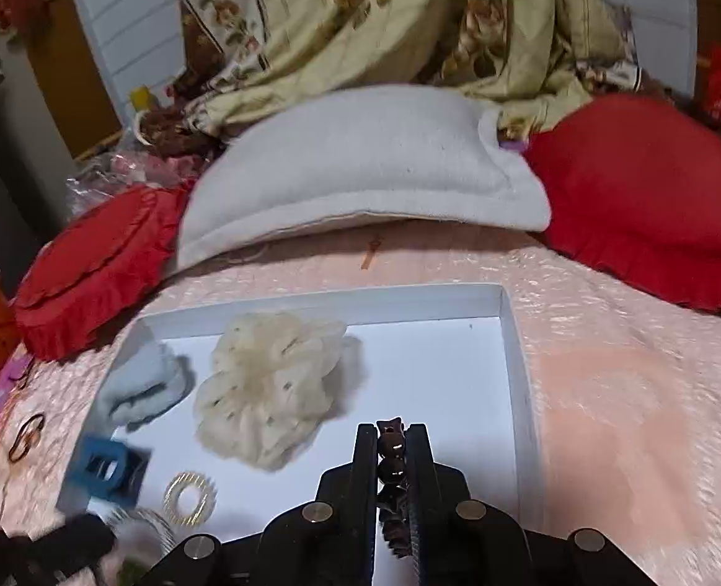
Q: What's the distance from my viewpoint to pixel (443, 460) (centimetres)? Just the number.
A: 20.3
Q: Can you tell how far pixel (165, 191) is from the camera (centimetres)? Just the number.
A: 45.7
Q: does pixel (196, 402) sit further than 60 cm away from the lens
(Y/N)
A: N
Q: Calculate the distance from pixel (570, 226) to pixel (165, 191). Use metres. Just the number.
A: 0.480
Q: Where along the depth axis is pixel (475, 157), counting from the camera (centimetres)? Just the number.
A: 30.4
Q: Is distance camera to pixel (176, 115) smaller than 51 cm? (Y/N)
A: N
